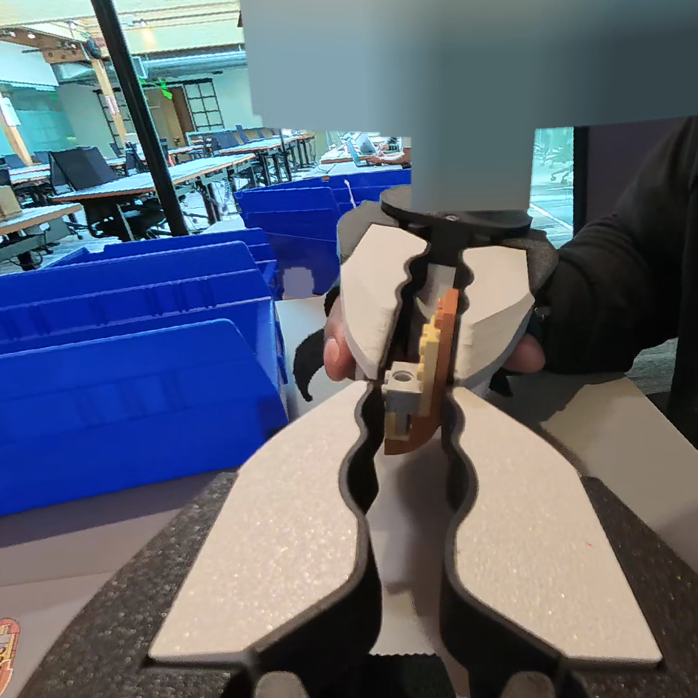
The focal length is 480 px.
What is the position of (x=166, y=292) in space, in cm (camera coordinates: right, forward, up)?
(-15.7, 46.5, 4.4)

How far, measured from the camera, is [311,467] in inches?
3.69

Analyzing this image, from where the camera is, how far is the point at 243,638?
6.0 cm

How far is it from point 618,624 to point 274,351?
0.318 m

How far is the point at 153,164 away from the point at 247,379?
4.498 ft

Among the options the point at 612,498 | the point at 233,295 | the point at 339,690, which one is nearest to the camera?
the point at 612,498

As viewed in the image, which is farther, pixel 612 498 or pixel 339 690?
pixel 339 690

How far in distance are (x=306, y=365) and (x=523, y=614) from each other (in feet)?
0.837

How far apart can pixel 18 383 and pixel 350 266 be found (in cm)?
19.6

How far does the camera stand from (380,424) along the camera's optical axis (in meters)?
0.126

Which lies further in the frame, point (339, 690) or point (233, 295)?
point (233, 295)

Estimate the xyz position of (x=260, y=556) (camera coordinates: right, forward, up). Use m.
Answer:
(-0.014, 0.073, -0.033)

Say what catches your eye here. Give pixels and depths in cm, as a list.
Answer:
- grey table [673,481]: 23.6 cm

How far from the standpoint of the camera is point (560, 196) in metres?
4.892

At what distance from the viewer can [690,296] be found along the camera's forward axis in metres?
0.290

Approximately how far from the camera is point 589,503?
78 millimetres

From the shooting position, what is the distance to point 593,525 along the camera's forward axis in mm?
73

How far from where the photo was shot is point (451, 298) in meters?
0.129
